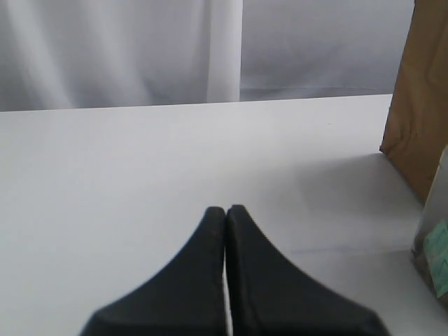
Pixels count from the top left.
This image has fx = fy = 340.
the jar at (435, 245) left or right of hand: right
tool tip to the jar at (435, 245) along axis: 13.9 cm
